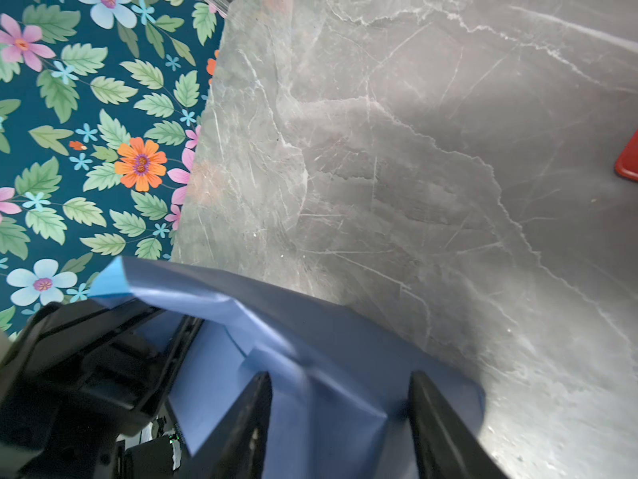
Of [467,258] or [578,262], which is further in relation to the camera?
[467,258]

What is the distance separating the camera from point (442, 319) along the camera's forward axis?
0.193m

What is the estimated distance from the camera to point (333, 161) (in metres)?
0.293

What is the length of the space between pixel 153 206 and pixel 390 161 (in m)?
0.596

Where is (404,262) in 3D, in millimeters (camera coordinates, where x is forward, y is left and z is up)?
(219, -73, -18)

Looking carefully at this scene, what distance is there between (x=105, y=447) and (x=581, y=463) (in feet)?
0.824

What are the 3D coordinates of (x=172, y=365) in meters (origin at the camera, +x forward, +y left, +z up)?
(0.166, 0.086, -0.070)

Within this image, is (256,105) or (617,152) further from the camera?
(256,105)

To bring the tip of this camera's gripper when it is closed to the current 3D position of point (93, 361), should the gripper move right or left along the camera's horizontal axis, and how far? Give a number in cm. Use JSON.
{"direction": "left", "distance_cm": 11.7}

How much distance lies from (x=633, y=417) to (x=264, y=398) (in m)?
0.181

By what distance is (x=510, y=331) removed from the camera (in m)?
0.163

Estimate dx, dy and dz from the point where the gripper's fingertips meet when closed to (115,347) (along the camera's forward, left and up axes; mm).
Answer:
(59, 116, -7)

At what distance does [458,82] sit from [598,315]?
0.579ft

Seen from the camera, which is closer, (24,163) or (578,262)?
(578,262)

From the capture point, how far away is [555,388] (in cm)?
14.5

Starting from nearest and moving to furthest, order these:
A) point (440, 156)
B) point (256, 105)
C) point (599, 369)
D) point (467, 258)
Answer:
1. point (599, 369)
2. point (467, 258)
3. point (440, 156)
4. point (256, 105)

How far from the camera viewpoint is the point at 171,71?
1.960 feet

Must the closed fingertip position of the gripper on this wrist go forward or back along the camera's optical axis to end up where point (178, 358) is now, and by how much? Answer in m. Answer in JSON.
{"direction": "forward", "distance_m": 0.072}

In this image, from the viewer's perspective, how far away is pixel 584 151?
14.6 centimetres

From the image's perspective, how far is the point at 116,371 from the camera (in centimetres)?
15.0

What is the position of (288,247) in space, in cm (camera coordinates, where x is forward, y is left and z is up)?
(32.9, 3.5, -0.9)

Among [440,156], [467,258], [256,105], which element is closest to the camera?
[467,258]

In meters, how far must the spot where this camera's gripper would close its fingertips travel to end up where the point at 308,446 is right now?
0.021

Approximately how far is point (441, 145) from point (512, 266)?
0.333 feet

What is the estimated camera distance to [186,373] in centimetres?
16.5

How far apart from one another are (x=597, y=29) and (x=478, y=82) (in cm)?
6.7

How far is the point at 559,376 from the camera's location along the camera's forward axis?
145mm
